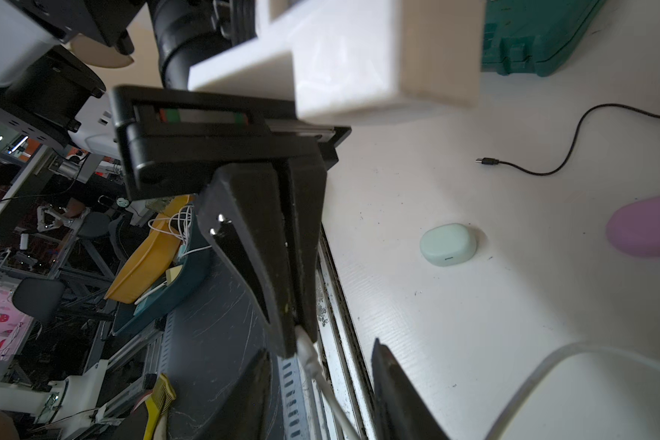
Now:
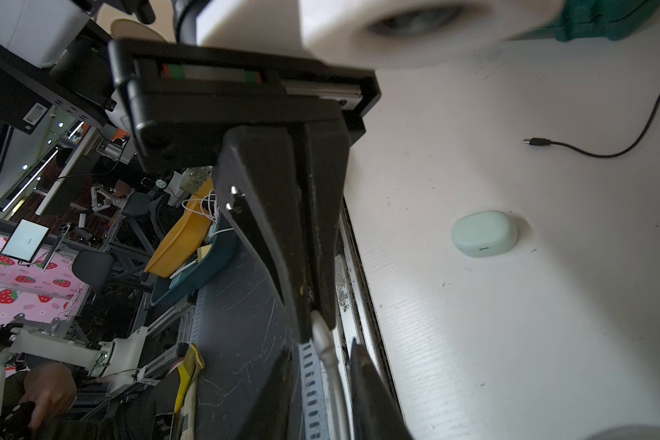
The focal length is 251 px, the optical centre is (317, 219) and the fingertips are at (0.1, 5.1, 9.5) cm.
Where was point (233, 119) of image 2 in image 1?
[224, 157]
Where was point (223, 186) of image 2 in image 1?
[209, 213]
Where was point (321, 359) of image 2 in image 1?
[306, 371]
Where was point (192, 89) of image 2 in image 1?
[187, 131]
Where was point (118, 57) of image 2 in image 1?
[118, 103]
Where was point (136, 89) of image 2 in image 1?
[136, 133]
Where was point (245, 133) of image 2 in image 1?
[236, 169]
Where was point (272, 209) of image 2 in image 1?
[260, 235]
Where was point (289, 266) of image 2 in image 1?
[275, 286]
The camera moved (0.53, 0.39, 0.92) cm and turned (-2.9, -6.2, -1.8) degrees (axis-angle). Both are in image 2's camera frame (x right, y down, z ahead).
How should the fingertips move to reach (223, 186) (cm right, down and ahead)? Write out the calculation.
Match in image 1: (209, 213)
Lens distortion: small
Corrected for the turn = (209, 213) rotated by (2.9, 6.2, 1.8) degrees = (240, 198)
Parallax in x = 240 − 223 = 17 px
Pixels from centre = 240 − 317 = -77 px
Depth = (focal length × move right − pixels from centre × move ahead) / parallax = (251 × 0.53 − (-77) × 0.92) / 17 = (133.03 − (-70.84)) / 17 = 203.87 / 17 = 12.0 cm
Right of the camera = (x − centre x) × depth / focal length = (223 − 317) × 12.0 / 251 = -4.5 cm
Down from the camera = (y − centre y) × depth / focal length = (186 − 219) × 12.0 / 251 = -1.6 cm
From the fingertips = (right, down, depth) − fingertips = (-4.5, -1.6, 12.0) − (0.1, 5.1, 9.5) = (-4.6, -6.7, 2.5) cm
Between the fingers? no
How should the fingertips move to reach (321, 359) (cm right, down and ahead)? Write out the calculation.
Match in image 1: (306, 371)
Lens distortion: small
Corrected for the turn = (306, 371) rotated by (2.9, 6.2, 1.8) degrees = (329, 354)
Parallax in x = 329 − 321 = 8 px, too small to triangulate
Estimated depth ≈ 10.0 cm
Right of the camera ≈ 0.2 cm
Down from the camera ≈ 5.2 cm
From the fingertips = (right, down, depth) − fingertips = (0.2, 5.2, 10.0) − (0.1, 5.1, 9.5) = (0.1, 0.1, 0.5) cm
Between the fingers? yes
